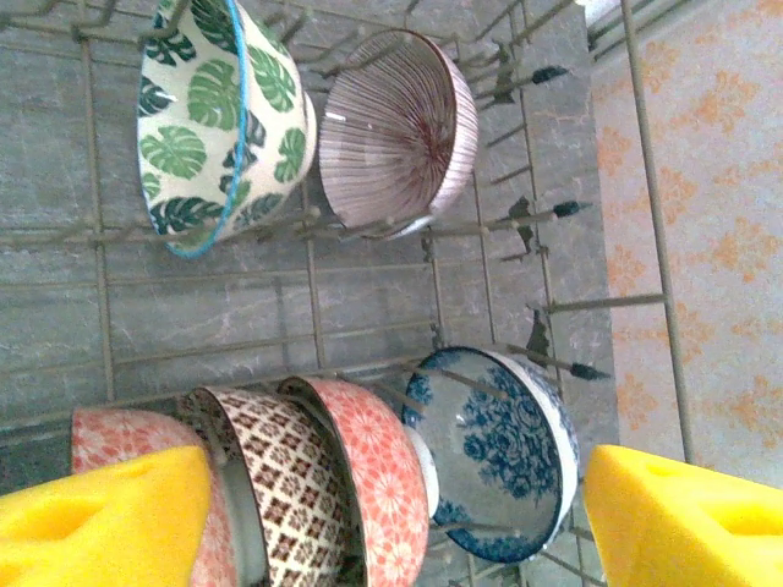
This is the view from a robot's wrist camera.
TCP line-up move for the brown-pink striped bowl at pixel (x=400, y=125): Right 0.2 centimetres and up 3.4 centimetres.
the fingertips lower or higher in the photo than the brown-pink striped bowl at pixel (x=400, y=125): Lower.
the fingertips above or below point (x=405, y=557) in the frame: Above.
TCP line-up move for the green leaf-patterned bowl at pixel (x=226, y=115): Left 9.3 centimetres and up 4.4 centimetres.
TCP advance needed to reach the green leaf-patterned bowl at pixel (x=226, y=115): 20.5 centimetres.
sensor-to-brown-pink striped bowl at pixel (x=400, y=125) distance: 30.3 centimetres.
